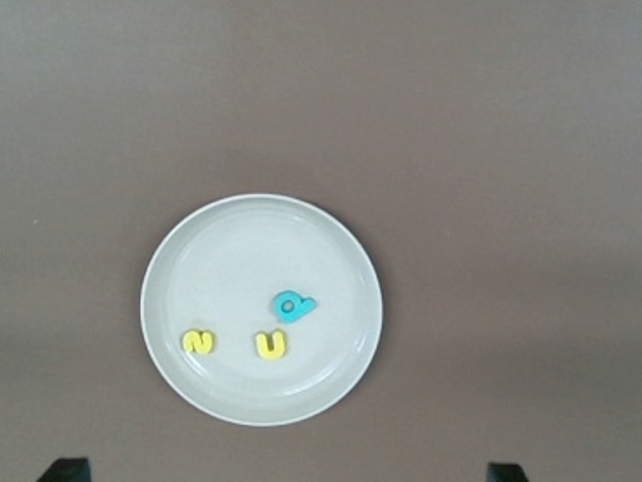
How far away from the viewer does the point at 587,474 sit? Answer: 605 millimetres
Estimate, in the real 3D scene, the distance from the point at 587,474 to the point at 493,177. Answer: 288 millimetres
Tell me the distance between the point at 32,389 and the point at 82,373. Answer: 48 millimetres
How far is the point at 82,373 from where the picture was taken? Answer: 596 millimetres
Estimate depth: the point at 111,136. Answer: 553 millimetres
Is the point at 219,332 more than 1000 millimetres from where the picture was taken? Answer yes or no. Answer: no
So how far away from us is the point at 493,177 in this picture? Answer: 555 millimetres
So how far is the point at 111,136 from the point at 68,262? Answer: 115 millimetres
